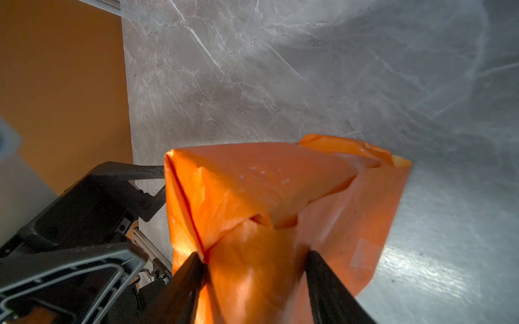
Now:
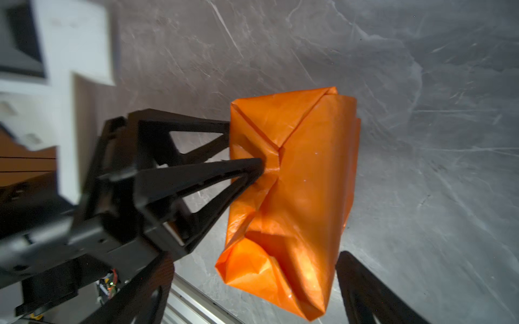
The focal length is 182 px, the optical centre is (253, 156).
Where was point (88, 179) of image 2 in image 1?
moved
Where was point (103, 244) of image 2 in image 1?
moved
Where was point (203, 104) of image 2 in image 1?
[202, 135]
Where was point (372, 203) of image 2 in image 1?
[428, 244]
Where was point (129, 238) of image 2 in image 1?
moved
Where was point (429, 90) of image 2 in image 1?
[509, 24]
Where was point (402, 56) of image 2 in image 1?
out of view
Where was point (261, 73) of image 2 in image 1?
[244, 85]
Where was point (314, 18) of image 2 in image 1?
out of view
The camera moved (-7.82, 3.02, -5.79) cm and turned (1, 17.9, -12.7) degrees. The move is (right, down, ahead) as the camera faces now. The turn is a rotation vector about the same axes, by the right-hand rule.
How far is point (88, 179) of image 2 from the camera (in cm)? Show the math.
Match in image 1: it moved, so can't triangulate
Depth by eye: about 10.0 cm
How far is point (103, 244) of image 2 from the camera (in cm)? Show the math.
Match in image 1: it moved, so can't triangulate
Depth by eye: about 8.7 cm
